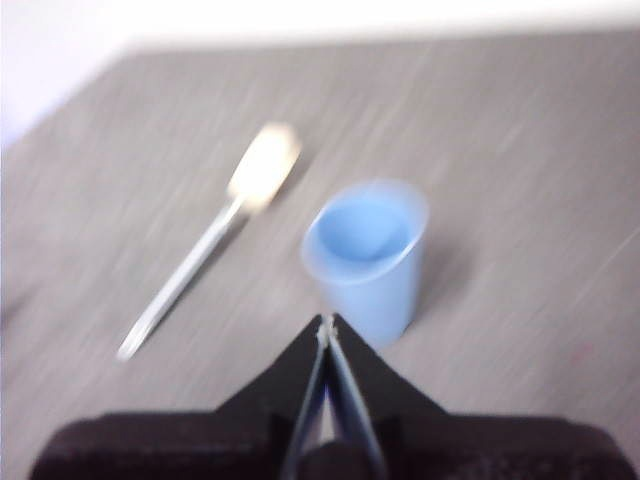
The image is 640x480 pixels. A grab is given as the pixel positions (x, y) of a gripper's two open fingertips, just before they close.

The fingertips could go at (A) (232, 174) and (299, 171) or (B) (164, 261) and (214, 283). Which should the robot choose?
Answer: A

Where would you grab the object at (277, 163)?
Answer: [[231, 176], [279, 192]]

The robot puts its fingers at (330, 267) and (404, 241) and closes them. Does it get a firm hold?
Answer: No

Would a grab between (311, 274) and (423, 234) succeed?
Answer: Yes

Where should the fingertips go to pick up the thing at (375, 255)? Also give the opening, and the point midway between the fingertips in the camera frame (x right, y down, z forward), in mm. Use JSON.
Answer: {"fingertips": [[309, 266], [427, 242]], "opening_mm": 90, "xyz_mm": [30, 12, 337]}

